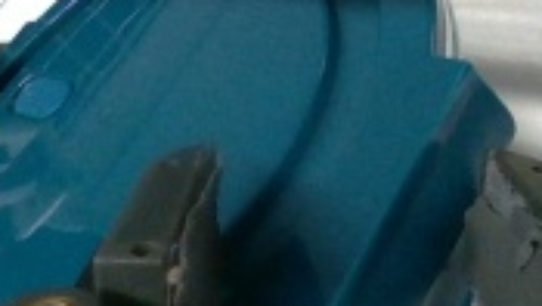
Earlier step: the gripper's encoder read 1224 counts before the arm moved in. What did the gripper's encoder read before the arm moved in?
The gripper's encoder read 1224 counts.
Find out if the spot at pixel column 326, row 301 is farther than 6 cm from the camera
Yes
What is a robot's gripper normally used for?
It is used for grasping and holding objects.
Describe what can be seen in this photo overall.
A glossy blue-teal object with a curved groove and a raised edge fills most of the view. Two dark grey gripper fingers with worn, ragged surfaces reach in from the bottom and the right. A pale, whitish area shows at the upper right.
What is the true 3D distance from the point at column 215, row 94 to the spot at pixel column 240, row 214 (cm)?
Roughly 4 cm
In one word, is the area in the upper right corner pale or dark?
Pale
Give me the depth of the point at column 215, row 94. I need it in cm.
Roughly 14 cm
